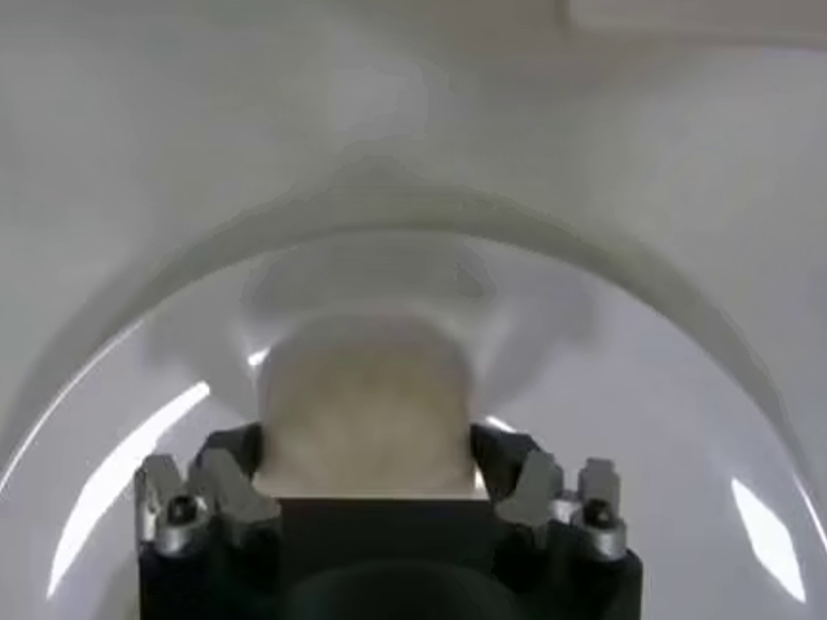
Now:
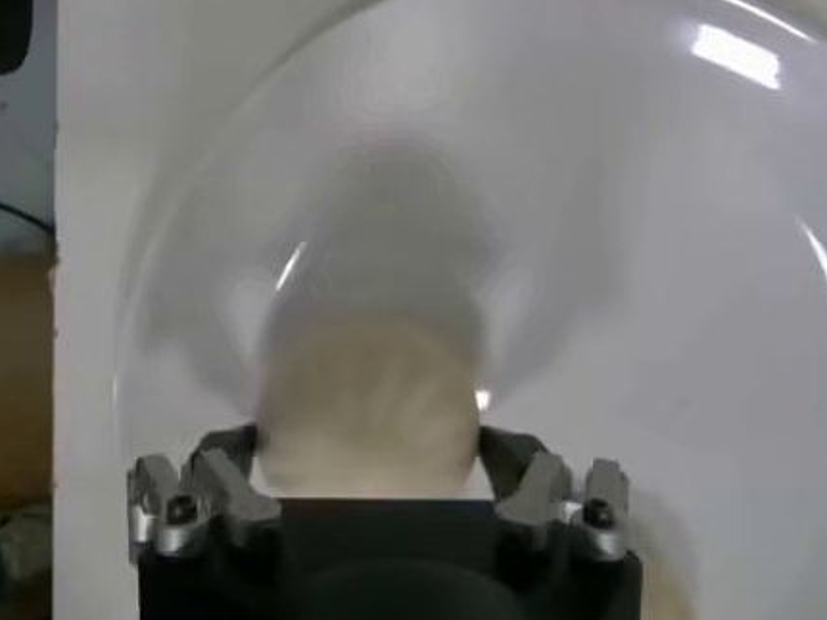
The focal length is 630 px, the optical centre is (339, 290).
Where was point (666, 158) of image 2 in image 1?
[483, 389]
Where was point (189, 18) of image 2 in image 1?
[14, 296]
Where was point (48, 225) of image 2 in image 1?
out of view
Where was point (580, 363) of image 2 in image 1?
hidden
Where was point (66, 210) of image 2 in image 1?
out of view
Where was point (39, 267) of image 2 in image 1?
hidden
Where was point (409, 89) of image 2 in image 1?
[219, 356]
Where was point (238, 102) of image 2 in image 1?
[67, 371]
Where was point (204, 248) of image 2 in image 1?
[34, 530]
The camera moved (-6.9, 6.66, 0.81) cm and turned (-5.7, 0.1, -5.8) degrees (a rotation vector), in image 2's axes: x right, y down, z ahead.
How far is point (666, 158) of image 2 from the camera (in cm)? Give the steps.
Same point in image 1: (483, 389)
Lens distortion: small
Corrected for the turn = (483, 389) rotated by (5.7, -0.1, 5.8) degrees = (473, 339)
Disparity in x = 473 - 666 = -193 px
Pixels from centre = 473 - 339 = 134 px
Depth = (focal length * move right - pixels from centre * move ahead) / disparity = (630 * (-6.9) - 134 * 0.81) / (-193) = (-4347 - 108.54) / (-193) = -4455.54 / (-193) = 23.1 cm
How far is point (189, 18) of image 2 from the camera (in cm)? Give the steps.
Same point in image 1: (14, 296)
Lens distortion: small
Corrected for the turn = (14, 296) rotated by (5.7, -0.1, 5.8) degrees = (15, 200)
Disparity in y = 200 - 18 = 182 px
Pixels from centre = 200 - 290 = -90 px
Depth = (focal length * move down - pixels from centre * move ahead) / disparity = (630 * 6.66 - (-90) * 0.81) / 182 = (4195.8 - (-72.9)) / 182 = 4268.7 / 182 = 23.5 cm
